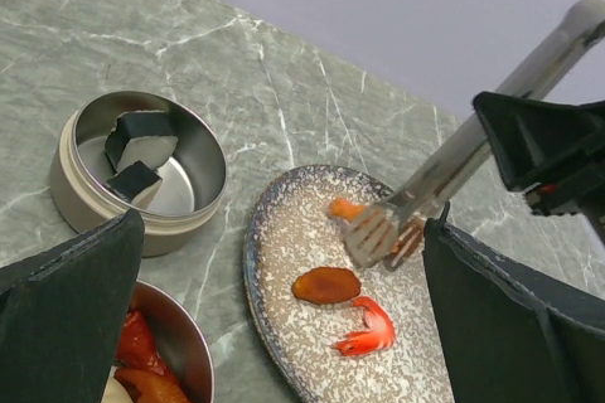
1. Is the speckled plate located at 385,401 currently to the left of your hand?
no
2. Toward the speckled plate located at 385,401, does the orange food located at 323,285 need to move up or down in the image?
down
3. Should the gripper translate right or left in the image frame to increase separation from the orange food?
left
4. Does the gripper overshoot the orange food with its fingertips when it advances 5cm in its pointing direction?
no
